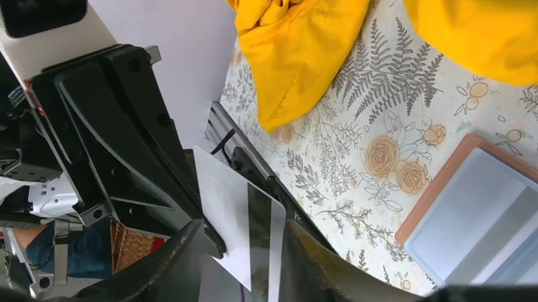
After a 5.5 cm push forward along its pointing axis, is the end effector still shy of the yellow cloth located at (504, 28)? Format: JSON
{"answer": true}
Lateral offset, tool tip to the yellow cloth located at (504, 28) (cm)? No need to be exact. Format: JSON Use signs: + is right.
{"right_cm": 16}
